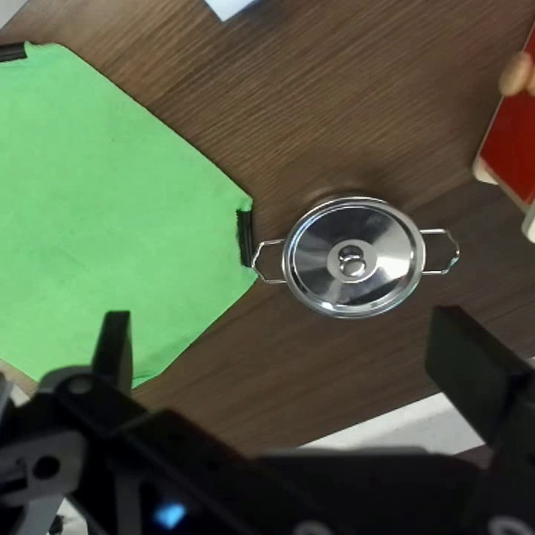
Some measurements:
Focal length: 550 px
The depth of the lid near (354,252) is 41.1 cm.
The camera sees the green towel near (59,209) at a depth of 46.2 cm.
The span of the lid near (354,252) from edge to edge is 10.2 cm.
